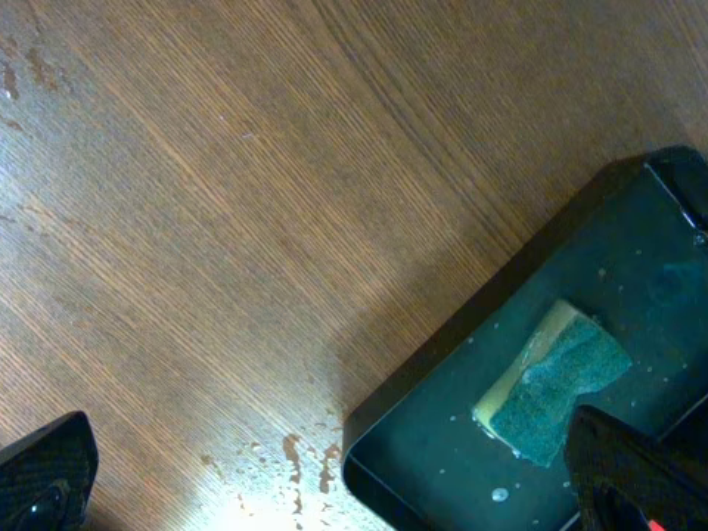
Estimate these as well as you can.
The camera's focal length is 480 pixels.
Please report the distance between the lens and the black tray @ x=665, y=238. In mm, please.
~314 millimetres
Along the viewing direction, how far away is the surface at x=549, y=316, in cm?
~30.7 centimetres
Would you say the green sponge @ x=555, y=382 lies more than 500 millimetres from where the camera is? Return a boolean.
False
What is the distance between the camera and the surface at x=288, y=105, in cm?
~26.3 centimetres
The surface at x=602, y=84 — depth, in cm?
~29.1 centimetres
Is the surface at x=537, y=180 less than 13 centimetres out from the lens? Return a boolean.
False
